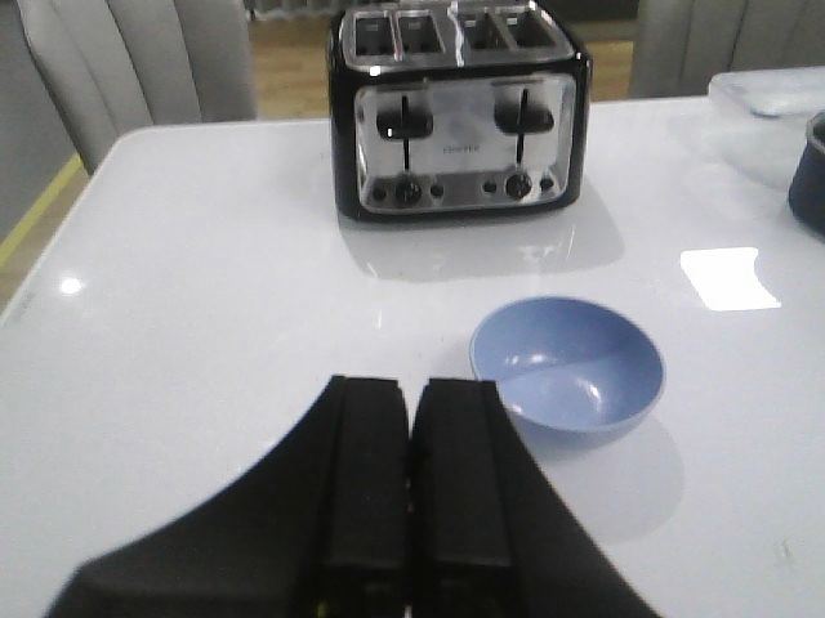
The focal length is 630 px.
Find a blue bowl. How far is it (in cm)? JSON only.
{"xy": [574, 367], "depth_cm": 50.1}
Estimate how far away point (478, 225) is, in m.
0.679
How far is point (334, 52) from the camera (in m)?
0.625
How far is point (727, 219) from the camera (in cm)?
67.2
